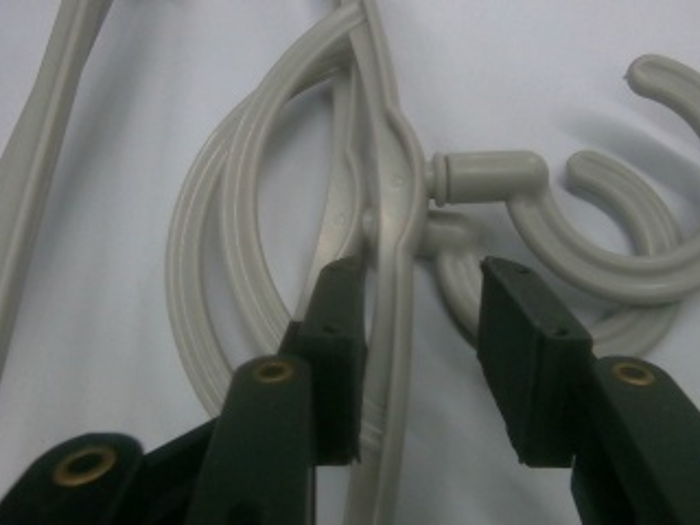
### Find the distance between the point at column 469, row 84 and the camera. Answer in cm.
Maybe 14.9cm.

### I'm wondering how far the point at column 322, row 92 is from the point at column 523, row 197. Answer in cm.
It comes to 7.7cm.

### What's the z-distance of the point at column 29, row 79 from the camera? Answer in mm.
176mm, roughly.

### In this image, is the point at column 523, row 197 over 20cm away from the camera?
Nope

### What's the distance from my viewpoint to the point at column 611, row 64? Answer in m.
About 0.144m from the camera.

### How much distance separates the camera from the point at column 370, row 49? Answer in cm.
The camera is 13.8cm from the point at column 370, row 49.

